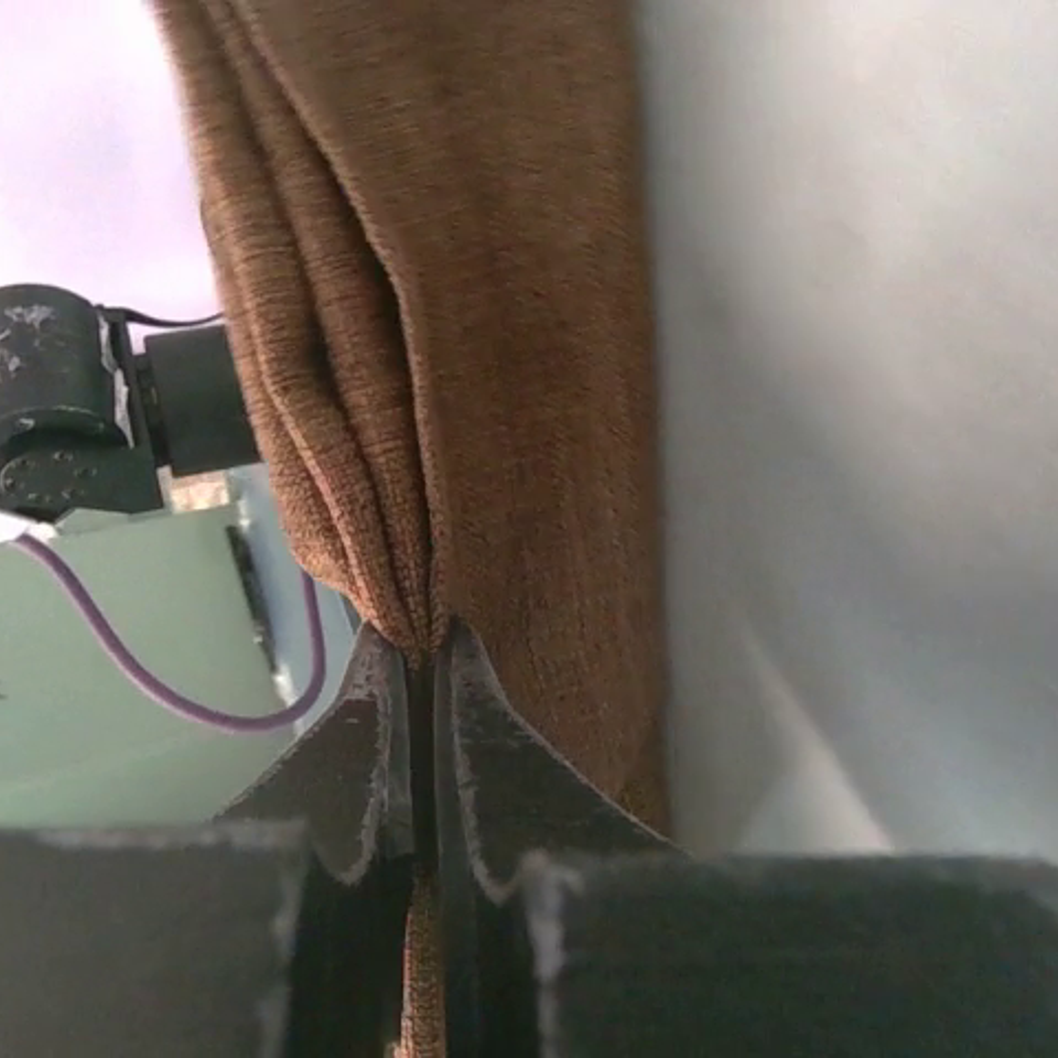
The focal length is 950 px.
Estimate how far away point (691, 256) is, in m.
0.135
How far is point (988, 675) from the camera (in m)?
0.099
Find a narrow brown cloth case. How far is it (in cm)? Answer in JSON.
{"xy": [417, 126], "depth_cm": 12.7}
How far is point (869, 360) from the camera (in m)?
0.106
